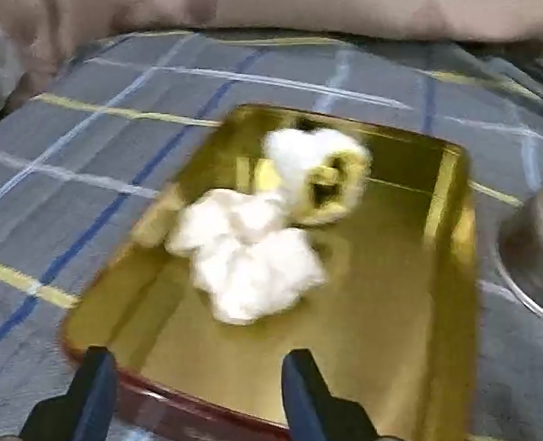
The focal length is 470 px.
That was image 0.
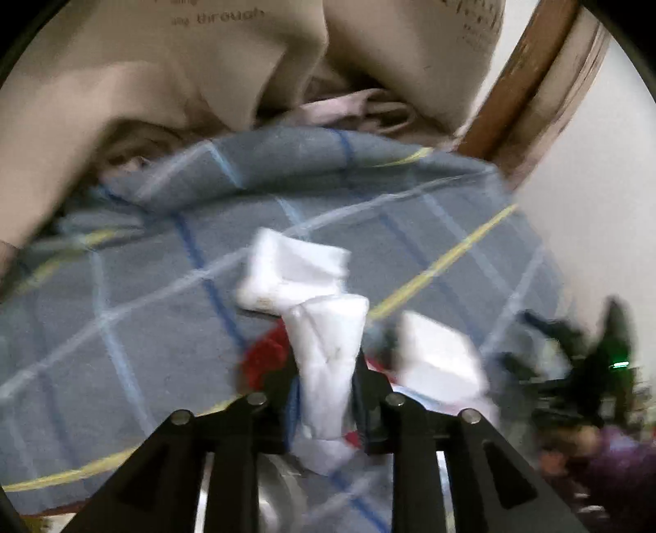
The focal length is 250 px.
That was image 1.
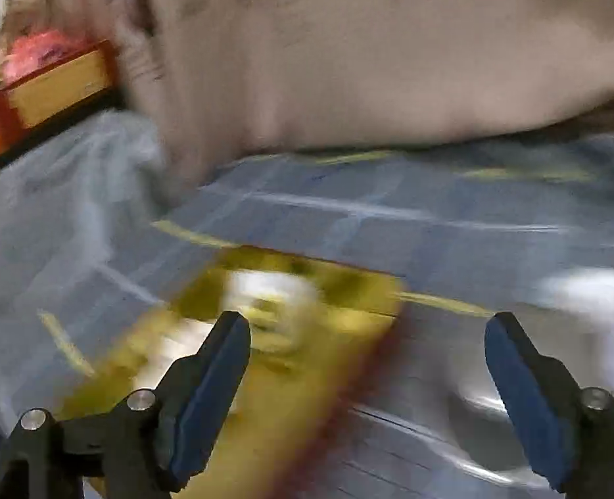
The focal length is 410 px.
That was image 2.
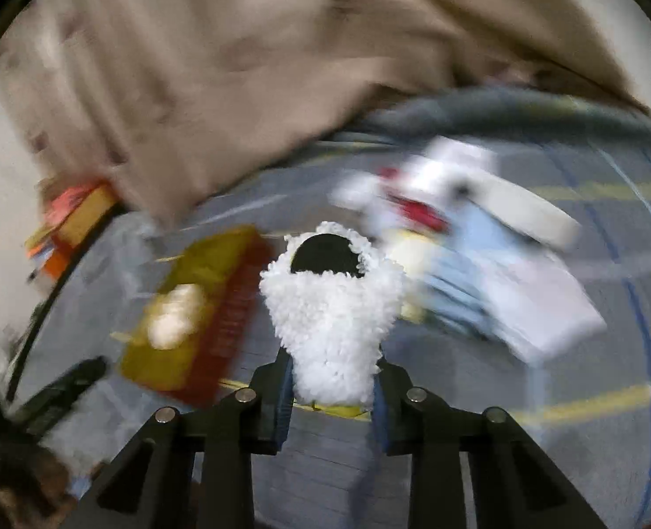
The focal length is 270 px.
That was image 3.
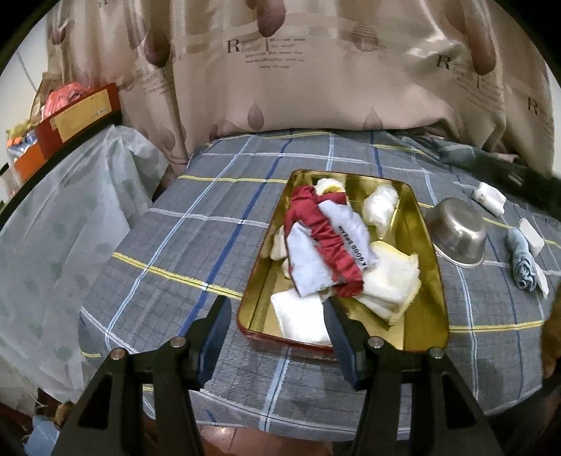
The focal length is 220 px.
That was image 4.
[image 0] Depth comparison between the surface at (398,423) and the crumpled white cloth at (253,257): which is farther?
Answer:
the crumpled white cloth at (253,257)
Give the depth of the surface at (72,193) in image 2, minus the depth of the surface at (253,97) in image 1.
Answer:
67.8 cm
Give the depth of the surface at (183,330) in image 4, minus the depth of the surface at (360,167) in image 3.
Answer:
-22.3 cm
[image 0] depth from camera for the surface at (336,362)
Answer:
roughly 23.8 cm
